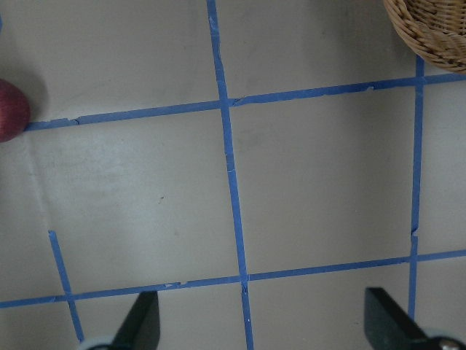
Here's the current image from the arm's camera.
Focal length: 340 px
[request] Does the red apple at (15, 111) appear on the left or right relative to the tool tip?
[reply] left
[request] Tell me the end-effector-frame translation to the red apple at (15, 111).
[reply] left 255mm, then up 104mm, then forward 225mm
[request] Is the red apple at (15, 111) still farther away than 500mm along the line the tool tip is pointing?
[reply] no
